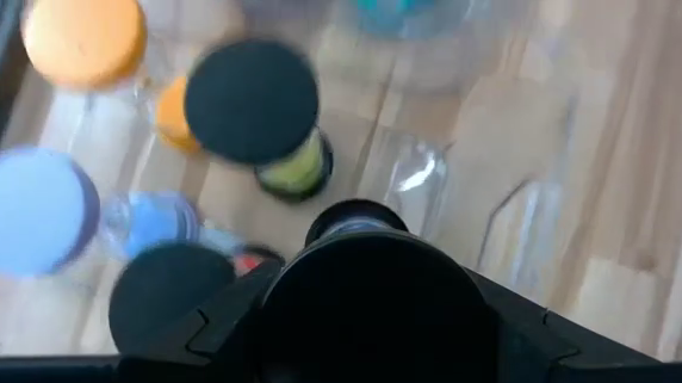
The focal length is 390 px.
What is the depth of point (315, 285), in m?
0.074
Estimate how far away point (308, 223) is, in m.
0.227
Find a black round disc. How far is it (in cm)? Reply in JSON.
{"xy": [373, 316], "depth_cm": 7.4}
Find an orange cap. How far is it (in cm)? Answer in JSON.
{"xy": [80, 38], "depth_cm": 13.6}
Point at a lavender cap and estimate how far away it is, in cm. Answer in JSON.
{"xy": [30, 209], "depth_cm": 13.0}
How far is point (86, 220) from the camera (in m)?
0.132
